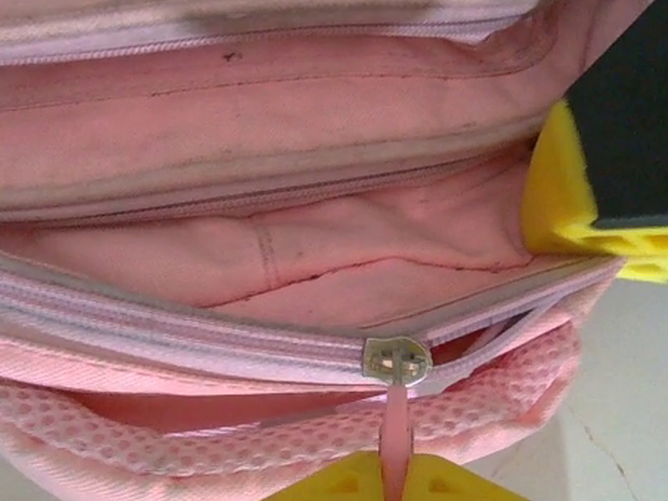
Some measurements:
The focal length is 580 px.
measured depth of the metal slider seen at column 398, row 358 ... 10 centimeters
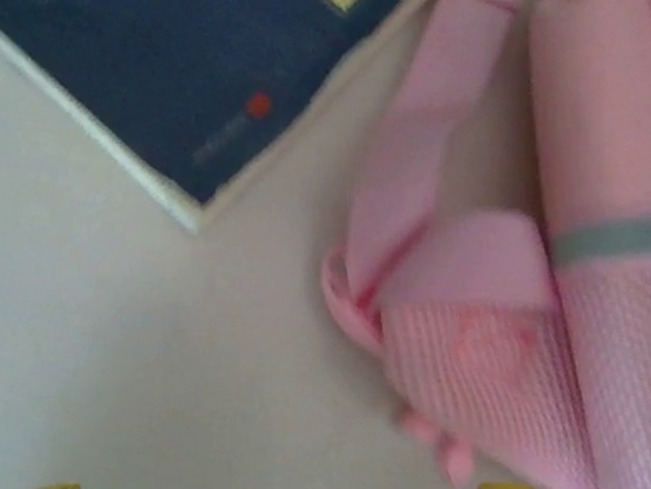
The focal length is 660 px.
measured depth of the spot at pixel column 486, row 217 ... 19 centimeters
